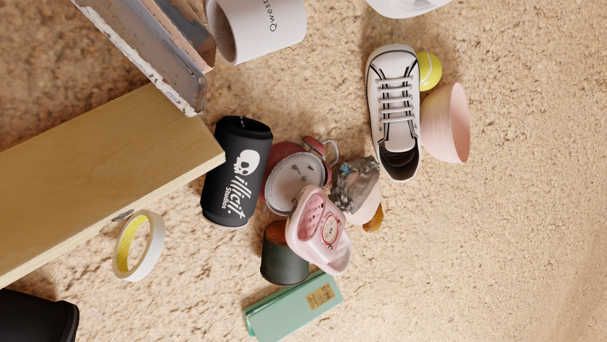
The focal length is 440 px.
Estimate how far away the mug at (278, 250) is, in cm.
74.6
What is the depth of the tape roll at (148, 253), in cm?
57.3
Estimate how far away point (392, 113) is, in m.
0.671
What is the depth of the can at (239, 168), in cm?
61.6
